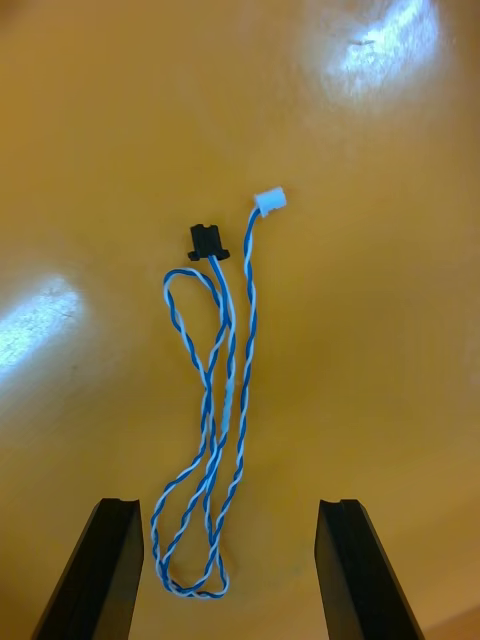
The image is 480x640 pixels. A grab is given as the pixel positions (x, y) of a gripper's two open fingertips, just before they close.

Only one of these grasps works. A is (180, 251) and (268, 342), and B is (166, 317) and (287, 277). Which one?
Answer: B

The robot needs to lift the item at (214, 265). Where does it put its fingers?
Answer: [[186, 315], [269, 297]]

